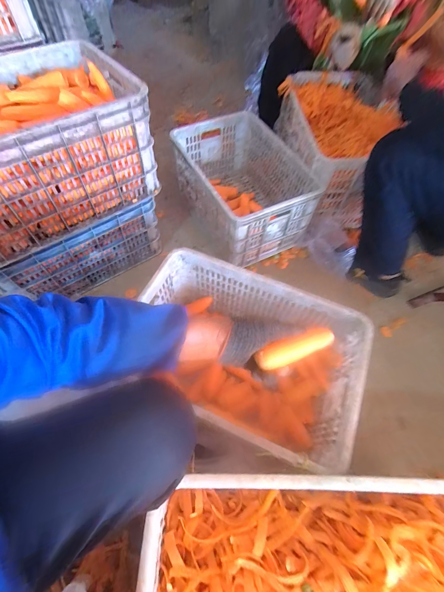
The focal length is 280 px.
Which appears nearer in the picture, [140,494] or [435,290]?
[140,494]

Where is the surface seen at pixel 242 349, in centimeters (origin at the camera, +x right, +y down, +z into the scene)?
(3.0, 7.7, 39.8)

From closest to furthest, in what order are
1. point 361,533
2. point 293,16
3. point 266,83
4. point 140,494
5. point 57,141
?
point 140,494 → point 361,533 → point 57,141 → point 293,16 → point 266,83

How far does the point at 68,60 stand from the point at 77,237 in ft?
1.60

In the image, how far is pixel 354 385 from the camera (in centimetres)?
57.8

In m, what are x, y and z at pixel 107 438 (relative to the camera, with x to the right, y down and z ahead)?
(-0.125, 0.155, 0.303)

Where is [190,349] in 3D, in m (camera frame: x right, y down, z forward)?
(-0.046, 0.080, 0.413)

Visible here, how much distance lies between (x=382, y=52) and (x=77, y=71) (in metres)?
1.28

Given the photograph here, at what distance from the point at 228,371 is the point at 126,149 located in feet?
2.16

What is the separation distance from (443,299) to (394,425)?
1.765ft

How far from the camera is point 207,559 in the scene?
0.49 meters

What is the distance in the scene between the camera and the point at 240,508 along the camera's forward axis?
0.54m

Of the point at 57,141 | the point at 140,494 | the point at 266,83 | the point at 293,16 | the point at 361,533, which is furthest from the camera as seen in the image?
the point at 266,83

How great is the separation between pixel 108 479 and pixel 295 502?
421 millimetres

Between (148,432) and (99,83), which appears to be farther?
(99,83)

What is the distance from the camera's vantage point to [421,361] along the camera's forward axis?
3.044ft

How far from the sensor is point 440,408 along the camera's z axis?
0.84 meters

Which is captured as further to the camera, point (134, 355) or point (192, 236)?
point (192, 236)

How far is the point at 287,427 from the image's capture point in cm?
71.2

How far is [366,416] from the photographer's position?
0.80 meters

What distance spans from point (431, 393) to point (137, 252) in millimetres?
1069

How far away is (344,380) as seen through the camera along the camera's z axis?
0.66m

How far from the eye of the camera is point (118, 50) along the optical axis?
183.4 centimetres
